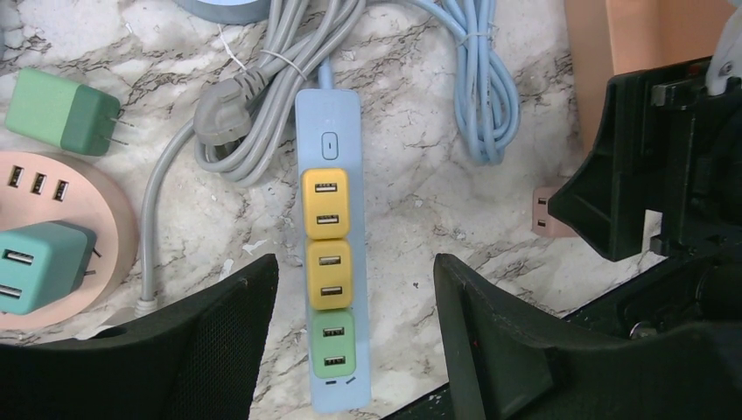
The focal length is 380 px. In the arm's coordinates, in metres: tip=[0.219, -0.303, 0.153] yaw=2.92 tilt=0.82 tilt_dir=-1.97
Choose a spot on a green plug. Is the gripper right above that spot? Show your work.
Green plug: at (60, 111)
Going straight down, the gripper lands at: (336, 238)
Error right in the image ≈ -0.160 m
Error up in the image ≈ 0.074 m
Image right, in the arm's axes = (cos(yaw), sin(yaw)) = (cos(2.92), sin(2.92)) = (-0.976, 0.220)
Image up, in the arm's axes = (-sin(yaw), cos(yaw)) = (-0.220, -0.976)
Move = error right · image right + error up · image up = -0.160 · (-0.976, 0.220) + 0.074 · (-0.220, -0.976) = (0.140, -0.107) m
Goal = tip + move = (0.219, -0.303) + (0.140, -0.107) = (0.359, -0.410) m
Distance to move = √(0.140² + (-0.107)²) = 0.176 m
Lined up (within 0.02 m)? 0.176 ≥ 0.02, so no
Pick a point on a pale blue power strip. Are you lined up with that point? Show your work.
Pale blue power strip: at (328, 107)
Going straight down, the gripper lands at: (336, 238)
Error right in the image ≈ -0.001 m
Error up in the image ≈ 0.083 m
Image right, in the arm's axes = (cos(yaw), sin(yaw)) = (cos(2.92), sin(2.92)) = (-0.976, 0.220)
Image up, in the arm's axes = (-sin(yaw), cos(yaw)) = (-0.220, -0.976)
Move = error right · image right + error up · image up = -0.001 · (-0.976, 0.220) + 0.083 · (-0.220, -0.976) = (-0.017, -0.081) m
Goal = tip + move = (0.219, -0.303) + (-0.017, -0.081) = (0.202, -0.384) m
Distance to move = √((-0.017)² + (-0.081)²) = 0.083 m
Lined up (within 0.02 m)? 0.083 ≥ 0.02, so no
